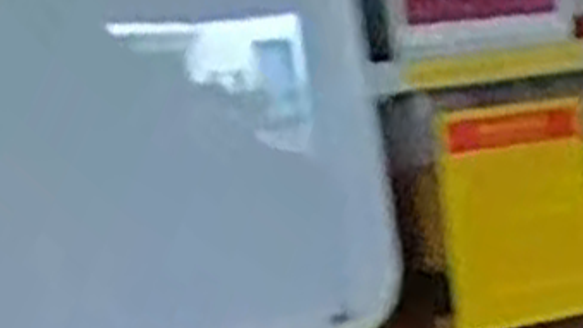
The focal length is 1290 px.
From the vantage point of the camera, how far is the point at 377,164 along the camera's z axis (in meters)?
0.538

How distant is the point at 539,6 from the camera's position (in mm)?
567

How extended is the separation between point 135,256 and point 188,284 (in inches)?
1.06

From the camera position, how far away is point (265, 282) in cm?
56.7

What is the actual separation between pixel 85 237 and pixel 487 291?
18.5 cm

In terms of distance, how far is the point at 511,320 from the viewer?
576 millimetres

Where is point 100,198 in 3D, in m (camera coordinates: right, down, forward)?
(-0.084, 0.015, 0.590)

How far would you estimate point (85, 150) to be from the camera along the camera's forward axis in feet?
1.902

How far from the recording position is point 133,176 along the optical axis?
575mm

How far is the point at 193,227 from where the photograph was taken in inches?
22.56

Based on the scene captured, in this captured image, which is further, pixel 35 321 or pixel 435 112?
pixel 35 321

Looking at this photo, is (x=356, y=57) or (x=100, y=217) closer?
(x=356, y=57)

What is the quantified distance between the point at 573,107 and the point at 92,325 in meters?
0.248

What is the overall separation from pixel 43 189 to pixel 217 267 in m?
0.088

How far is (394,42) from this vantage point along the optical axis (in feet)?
1.833

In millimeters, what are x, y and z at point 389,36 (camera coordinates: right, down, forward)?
(42, -55, 559)

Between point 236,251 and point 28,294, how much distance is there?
11.8 cm

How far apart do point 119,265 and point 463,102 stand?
6.83 inches

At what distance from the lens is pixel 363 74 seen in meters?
0.544

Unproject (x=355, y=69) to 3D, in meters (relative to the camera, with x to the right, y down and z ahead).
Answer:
(0.027, -0.039, 0.539)
